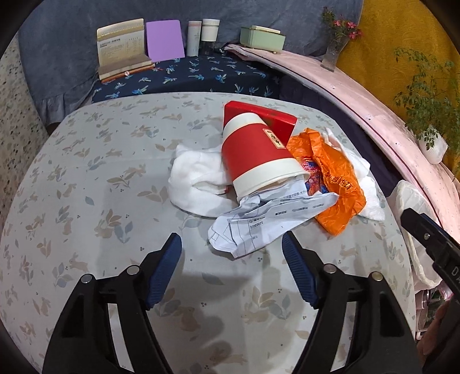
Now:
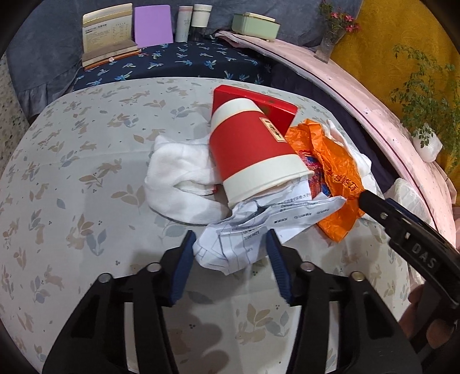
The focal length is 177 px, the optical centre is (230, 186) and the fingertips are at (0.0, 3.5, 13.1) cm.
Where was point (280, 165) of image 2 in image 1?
[278, 166]
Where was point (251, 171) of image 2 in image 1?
[255, 172]
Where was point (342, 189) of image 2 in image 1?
[338, 189]
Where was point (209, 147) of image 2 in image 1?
[221, 154]
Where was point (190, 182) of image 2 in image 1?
[206, 183]
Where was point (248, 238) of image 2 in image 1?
[253, 226]
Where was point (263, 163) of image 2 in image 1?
[264, 165]
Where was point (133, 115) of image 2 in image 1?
[153, 126]
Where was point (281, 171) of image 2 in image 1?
[279, 171]
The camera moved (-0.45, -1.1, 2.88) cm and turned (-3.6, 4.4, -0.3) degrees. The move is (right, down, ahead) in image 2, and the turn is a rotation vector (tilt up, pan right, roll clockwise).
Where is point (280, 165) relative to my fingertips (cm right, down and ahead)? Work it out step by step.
Same point in image 1: (278, 166)
Lens distortion: small
Without the rotation = (278, 166) rotated by (3.6, -4.4, 0.3) degrees = (264, 155)
Disparity in x = 264 − 280 = -16 px
Pixels from centre = 264 − 230 = 34 px
Depth = (focal length × move right − pixels from centre × move ahead) ÷ disparity = (177 × (-0.45) − 34 × 2.88) ÷ (-16) = (-79.65 − 97.92) ÷ (-16) = -177.57 ÷ (-16) = 11.1 cm
Right of the camera = (x − centre x) × depth ÷ focal length = (280 − 230) × 11.1 ÷ 177 = 3.1 cm
Down from the camera = (y − centre y) × depth ÷ focal length = (165 − 186) × 11.1 ÷ 177 = -1.3 cm
Offset = (right, down, depth) − fingertips = (3.1, -1.3, 11.1) − (0.0, 3.5, 13.1) = (3.1, -4.8, -2.0) cm
Between the fingers? no
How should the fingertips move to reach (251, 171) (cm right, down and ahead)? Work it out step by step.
Same point in image 1: (255, 172)
Lens distortion: small
Without the rotation = (255, 172) rotated by (3.6, -4.4, 0.3) degrees = (241, 161)
Disparity in x = 241 − 251 = -10 px
Pixels from centre = 241 − 230 = 11 px
Depth = (focal length × move right − pixels from centre × move ahead) ÷ disparity = (177 × (-0.45) − 11 × 2.88) ÷ (-10) = (-79.65 − 31.68) ÷ (-10) = -111.33 ÷ (-10) = 11.1 cm
Right of the camera = (x − centre x) × depth ÷ focal length = (251 − 230) × 11.1 ÷ 177 = 1.3 cm
Down from the camera = (y − centre y) × depth ÷ focal length = (171 − 186) × 11.1 ÷ 177 = -0.9 cm
Offset = (right, down, depth) − fingertips = (1.3, -0.9, 11.1) − (0.0, 3.5, 13.1) = (1.3, -4.4, -2.0) cm
Between the fingers? no
